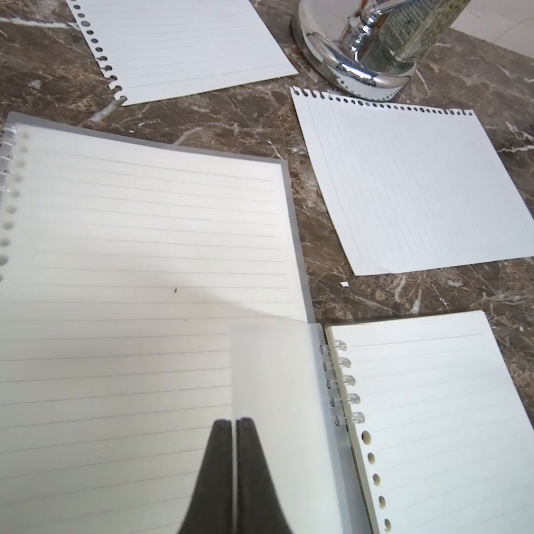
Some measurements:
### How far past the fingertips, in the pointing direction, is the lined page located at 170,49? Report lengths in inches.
Roughly 9.6in ahead of the tips.

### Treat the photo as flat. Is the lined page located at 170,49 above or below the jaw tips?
The lined page located at 170,49 appears above the jaw tips in the photo.

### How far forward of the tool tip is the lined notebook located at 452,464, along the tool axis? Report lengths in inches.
2.0in more.

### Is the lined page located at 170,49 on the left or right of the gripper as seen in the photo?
It's left for the lined page located at 170,49.

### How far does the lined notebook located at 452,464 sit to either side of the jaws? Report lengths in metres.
Estimate: 0.137m to the right.

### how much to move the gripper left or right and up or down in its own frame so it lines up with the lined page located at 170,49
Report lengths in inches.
The gripper should go 2.0in to the left and 5.0in up.

